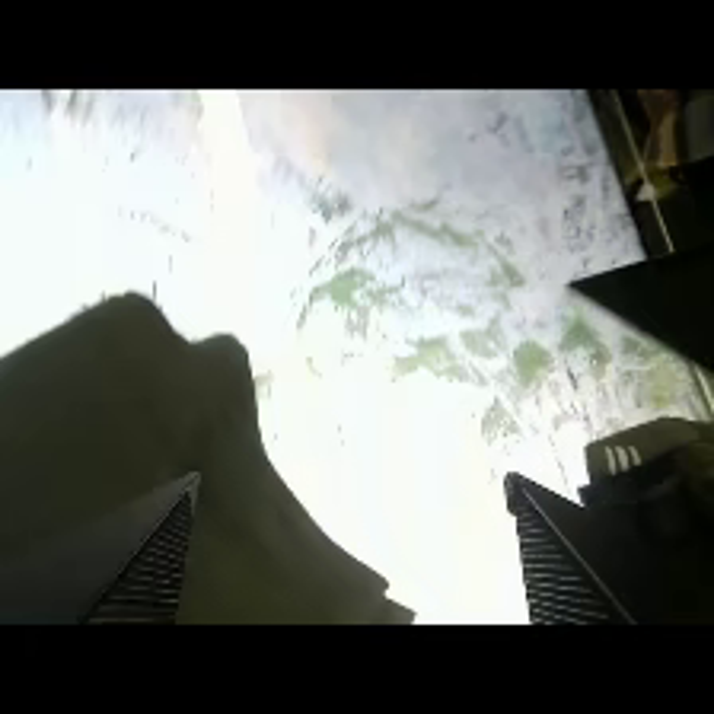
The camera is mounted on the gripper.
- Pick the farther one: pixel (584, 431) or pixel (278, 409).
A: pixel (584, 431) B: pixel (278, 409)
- A: pixel (584, 431)
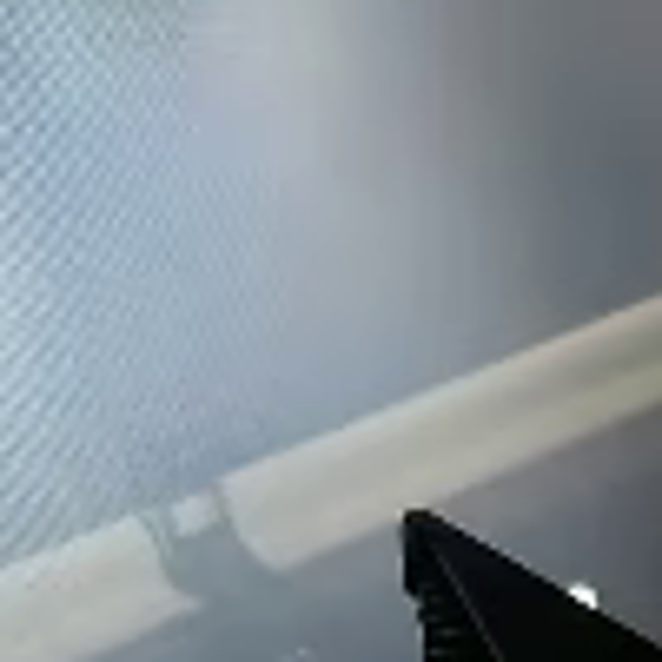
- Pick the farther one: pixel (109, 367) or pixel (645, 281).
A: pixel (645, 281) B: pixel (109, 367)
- A: pixel (645, 281)
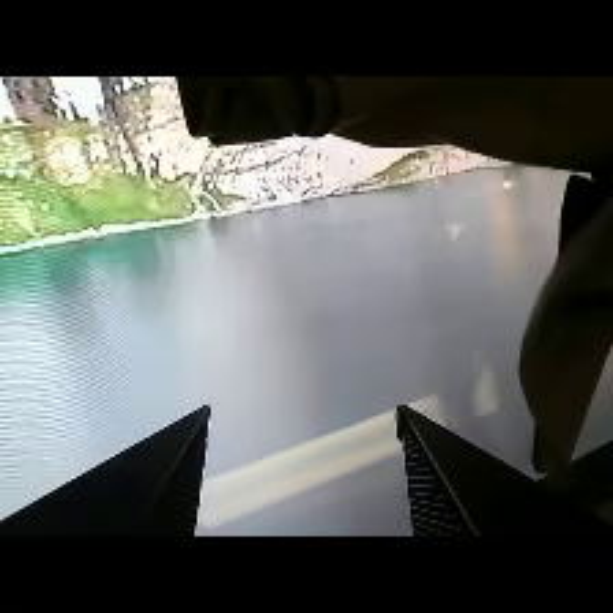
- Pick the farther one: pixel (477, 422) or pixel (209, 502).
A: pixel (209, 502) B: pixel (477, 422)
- B: pixel (477, 422)
